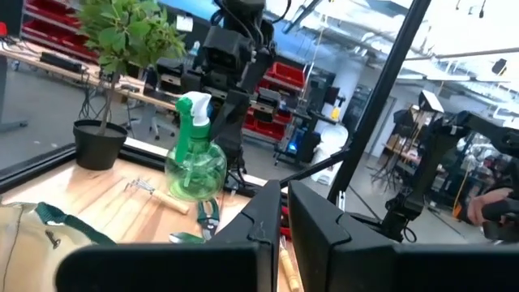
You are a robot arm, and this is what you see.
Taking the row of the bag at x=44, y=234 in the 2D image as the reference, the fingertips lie above it.
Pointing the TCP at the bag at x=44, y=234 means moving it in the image down.
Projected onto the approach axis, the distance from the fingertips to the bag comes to 12.4 cm.
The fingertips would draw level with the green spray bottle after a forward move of 23.1 cm.
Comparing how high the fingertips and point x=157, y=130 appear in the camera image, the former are lower.
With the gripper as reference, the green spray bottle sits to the left.
